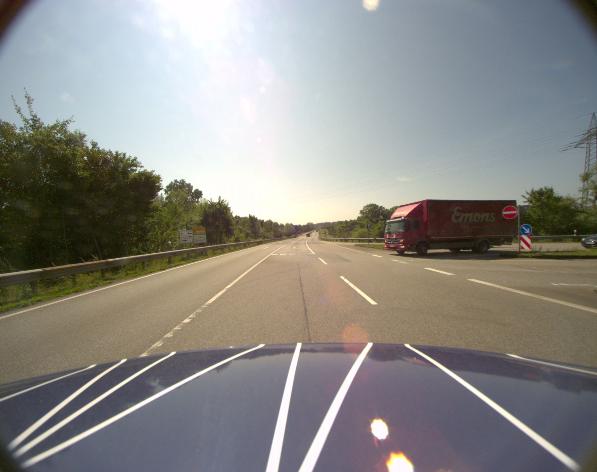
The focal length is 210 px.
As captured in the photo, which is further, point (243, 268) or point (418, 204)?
point (418, 204)

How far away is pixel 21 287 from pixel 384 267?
1186 centimetres

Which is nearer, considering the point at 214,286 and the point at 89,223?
the point at 214,286

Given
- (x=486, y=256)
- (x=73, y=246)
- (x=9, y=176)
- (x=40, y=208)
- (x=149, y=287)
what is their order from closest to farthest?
1. (x=149, y=287)
2. (x=9, y=176)
3. (x=40, y=208)
4. (x=486, y=256)
5. (x=73, y=246)

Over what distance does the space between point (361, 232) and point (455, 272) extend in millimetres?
45764

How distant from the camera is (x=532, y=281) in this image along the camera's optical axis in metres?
6.53

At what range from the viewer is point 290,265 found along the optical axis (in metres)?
11.3

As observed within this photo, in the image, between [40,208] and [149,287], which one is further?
[40,208]

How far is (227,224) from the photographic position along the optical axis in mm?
28733

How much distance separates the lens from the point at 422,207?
532 inches

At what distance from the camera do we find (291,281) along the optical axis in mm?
7510

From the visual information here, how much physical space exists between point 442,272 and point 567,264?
6.26 m

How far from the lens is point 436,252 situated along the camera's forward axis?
15.7 meters

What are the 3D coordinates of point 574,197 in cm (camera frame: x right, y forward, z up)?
(4278, 3267, 628)

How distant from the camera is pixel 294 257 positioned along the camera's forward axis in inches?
582

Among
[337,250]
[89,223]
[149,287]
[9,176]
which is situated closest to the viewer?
[149,287]

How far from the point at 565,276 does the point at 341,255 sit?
10.0 m

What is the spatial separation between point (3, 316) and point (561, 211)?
5048 cm

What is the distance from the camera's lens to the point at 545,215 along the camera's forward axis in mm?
30743

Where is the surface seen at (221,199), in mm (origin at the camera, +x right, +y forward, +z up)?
(-10417, 27796, 5198)

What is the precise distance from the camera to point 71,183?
989 centimetres

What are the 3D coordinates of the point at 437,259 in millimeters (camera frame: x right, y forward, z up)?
(7912, 12066, -1216)

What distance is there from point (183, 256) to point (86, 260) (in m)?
7.68
